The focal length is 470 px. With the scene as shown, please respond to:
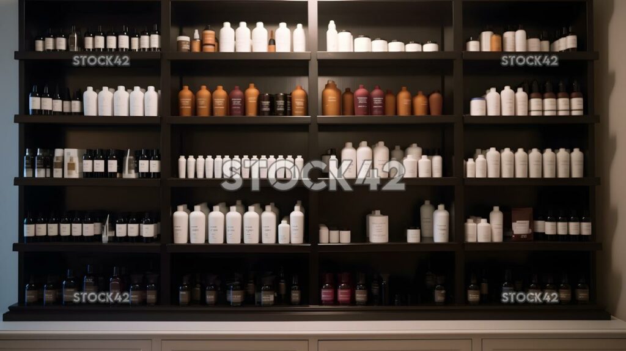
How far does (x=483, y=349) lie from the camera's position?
8.24ft

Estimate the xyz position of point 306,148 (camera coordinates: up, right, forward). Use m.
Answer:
(0.18, -0.04, 3.06)

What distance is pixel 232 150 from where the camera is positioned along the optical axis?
306 centimetres

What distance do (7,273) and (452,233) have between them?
2.87 m

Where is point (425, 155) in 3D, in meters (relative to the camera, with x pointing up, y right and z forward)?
(0.12, 0.67, 2.81)

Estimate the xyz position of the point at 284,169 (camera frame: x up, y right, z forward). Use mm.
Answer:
(34, -166, 2756)

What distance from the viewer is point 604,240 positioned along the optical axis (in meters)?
2.88

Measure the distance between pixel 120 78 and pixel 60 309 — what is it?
57.2 inches

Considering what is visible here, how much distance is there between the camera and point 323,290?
9.01ft

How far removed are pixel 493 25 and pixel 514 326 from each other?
188 cm

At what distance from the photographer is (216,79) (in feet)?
10.0

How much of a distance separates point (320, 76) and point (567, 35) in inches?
58.8

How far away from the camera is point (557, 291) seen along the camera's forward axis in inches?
109

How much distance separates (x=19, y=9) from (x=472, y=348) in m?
3.17

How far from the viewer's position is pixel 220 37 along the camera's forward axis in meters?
2.79

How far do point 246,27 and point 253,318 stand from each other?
1691 mm

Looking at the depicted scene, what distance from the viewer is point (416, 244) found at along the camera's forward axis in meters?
2.72

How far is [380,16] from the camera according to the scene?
3.04 meters
